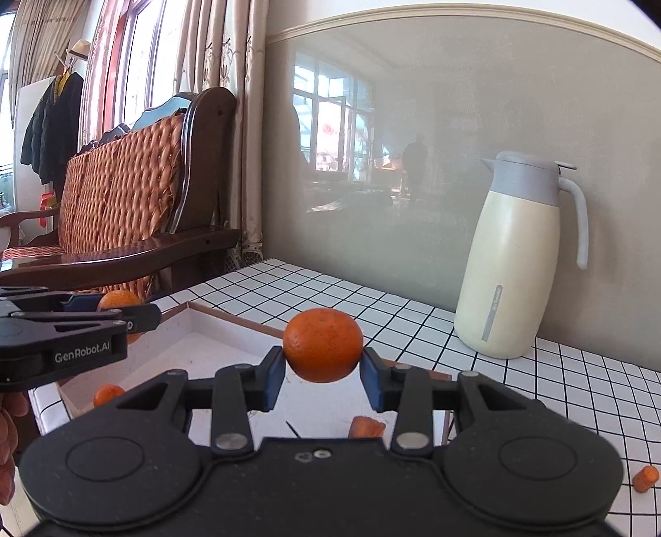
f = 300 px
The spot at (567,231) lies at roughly 0.380m from the camera.
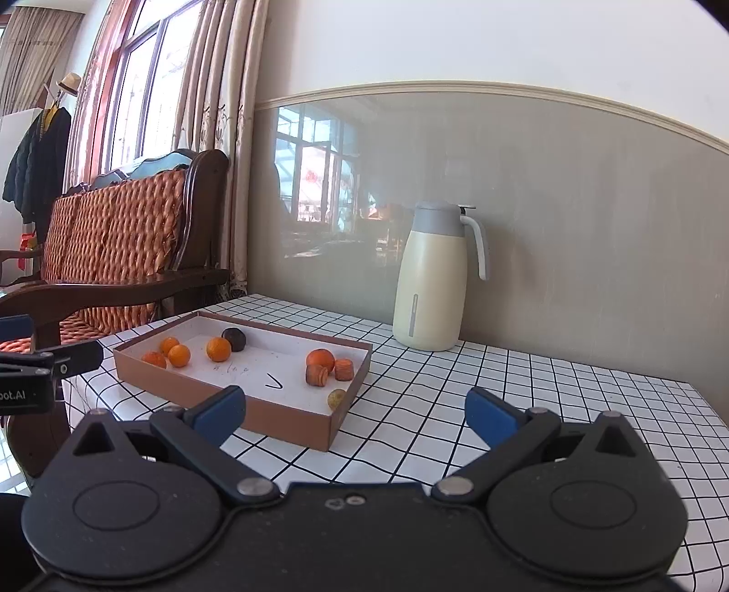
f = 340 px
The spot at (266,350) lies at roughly 0.561m from the camera.
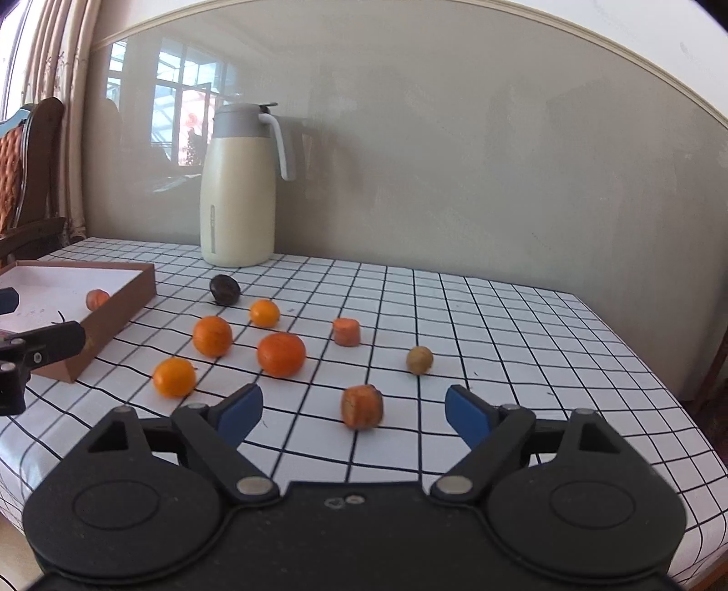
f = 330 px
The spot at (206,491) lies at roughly 0.052m from the camera.
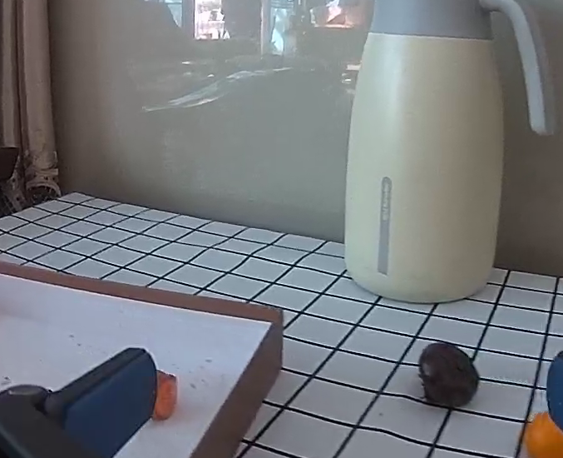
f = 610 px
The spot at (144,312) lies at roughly 0.430m from the camera.
